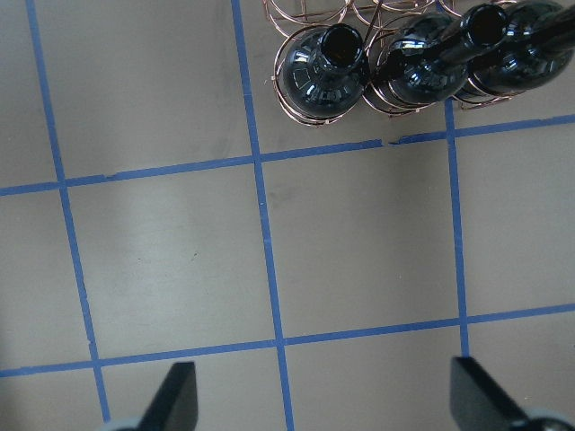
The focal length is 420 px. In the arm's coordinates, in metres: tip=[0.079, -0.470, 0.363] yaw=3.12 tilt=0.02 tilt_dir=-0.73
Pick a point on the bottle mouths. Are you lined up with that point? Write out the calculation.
Bottle mouths: at (336, 40)
Where the gripper would land: (305, 239)
Gap right in the picture ~ 0.020 m
Gap up in the picture ~ 0.169 m
Picture right, in the arm's axes = (cos(yaw), sin(yaw)) = (cos(3.12), sin(3.12)) = (-1.000, 0.022)
Picture up, in the arm's axes = (-sin(yaw), cos(yaw)) = (-0.022, -1.000)
Move = gap right * picture right + gap up * picture up = 0.020 * (-1.000, 0.022) + 0.169 * (-0.022, -1.000) = (-0.024, -0.169) m
Goal = tip + move = (0.079, -0.470) + (-0.024, -0.169) = (0.055, -0.639) m
Length of the move = sqrt((-0.024)**2 + (-0.169)**2) = 0.171 m
Lined up (within 0.02 m)? 0.171 >= 0.02, so no
